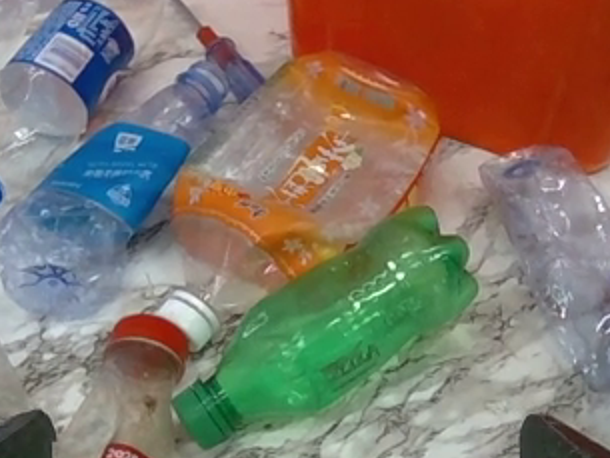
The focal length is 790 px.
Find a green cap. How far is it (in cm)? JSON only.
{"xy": [205, 413], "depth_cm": 36.5}
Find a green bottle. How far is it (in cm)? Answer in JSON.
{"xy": [325, 333], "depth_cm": 36.5}
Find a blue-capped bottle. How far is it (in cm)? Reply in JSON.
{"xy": [31, 109], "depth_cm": 46.6}
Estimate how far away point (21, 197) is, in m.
0.471
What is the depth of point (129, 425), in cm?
33.2
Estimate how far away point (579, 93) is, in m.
0.456
